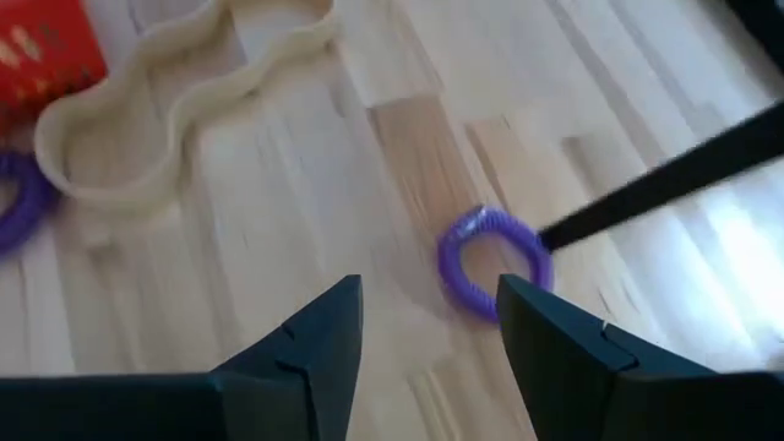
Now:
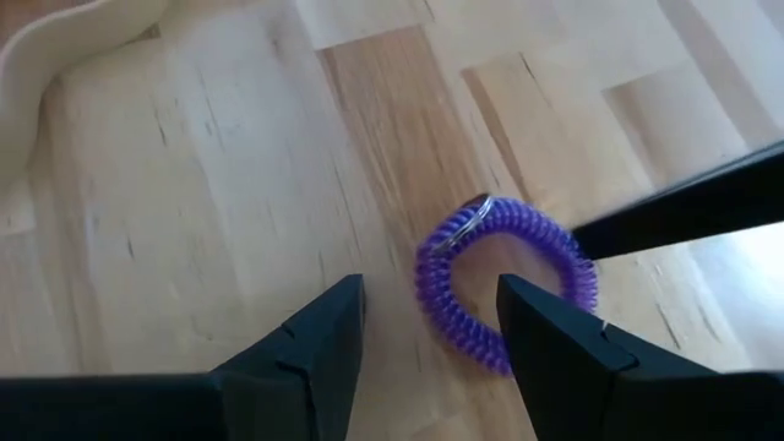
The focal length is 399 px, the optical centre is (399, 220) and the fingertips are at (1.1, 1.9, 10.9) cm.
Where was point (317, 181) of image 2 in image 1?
[368, 197]
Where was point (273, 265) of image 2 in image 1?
[341, 252]
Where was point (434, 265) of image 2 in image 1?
[449, 251]
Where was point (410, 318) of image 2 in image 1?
[431, 288]
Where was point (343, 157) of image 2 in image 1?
[384, 181]
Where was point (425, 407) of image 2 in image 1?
[440, 348]
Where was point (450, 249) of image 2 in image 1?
[459, 240]
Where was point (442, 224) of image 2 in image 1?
[454, 224]
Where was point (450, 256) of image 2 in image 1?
[459, 245]
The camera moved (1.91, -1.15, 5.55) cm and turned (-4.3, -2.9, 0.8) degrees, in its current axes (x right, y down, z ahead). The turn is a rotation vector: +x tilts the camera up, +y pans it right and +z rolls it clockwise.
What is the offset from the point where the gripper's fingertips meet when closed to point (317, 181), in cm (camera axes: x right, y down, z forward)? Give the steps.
In image 1: (368, 197)
Lens distortion: small
Corrected for the turn = (368, 197) rotated by (4.3, 2.9, -0.8) degrees = (388, 167)
Parallax in x = 388 - 317 = 71 px
Pixels from centre = 388 - 399 = -11 px
Depth = (focal length * move right - pixels from centre * move ahead) / parallax = (399 * 1.91 - (-11) * 5.55) / 71 = (762.09 - (-61.05)) / 71 = 823.14 / 71 = 11.6 cm
Right of the camera = (x - centre x) * depth / focal length = (317 - 399) * 11.6 / 399 = -2.4 cm
Down from the camera = (y - centre y) * depth / focal length = (181 - 220) * 11.6 / 399 = -1.1 cm
From the fingertips = (right, down, depth) - fingertips = (-2.4, -1.1, 11.6) - (1.1, 1.9, 10.9) = (-3.5, -3.0, 0.7) cm
Would closing now pinch that exact spot? no
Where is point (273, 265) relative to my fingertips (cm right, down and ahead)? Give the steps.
In image 1: (341, 252)
Lens distortion: small
Corrected for the turn = (341, 252) rotated by (4.3, 2.9, -0.8) degrees = (362, 223)
Parallax in x = 362 - 273 = 89 px
Pixels from centre = 362 - 399 = -37 px
Depth = (focal length * move right - pixels from centre * move ahead) / parallax = (399 * 1.91 - (-37) * 5.55) / 89 = (762.09 - (-205.35)) / 89 = 967.44 / 89 = 10.9 cm
Right of the camera = (x - centre x) * depth / focal length = (273 - 399) * 10.9 / 399 = -3.4 cm
Down from the camera = (y - centre y) * depth / focal length = (265 - 220) * 10.9 / 399 = 1.2 cm
From the fingertips = (right, down, depth) - fingertips = (-3.4, 1.2, 10.9) - (1.1, 1.9, 10.9) = (-4.5, -0.7, 0.0) cm
Would closing now pinch that exact spot? maybe
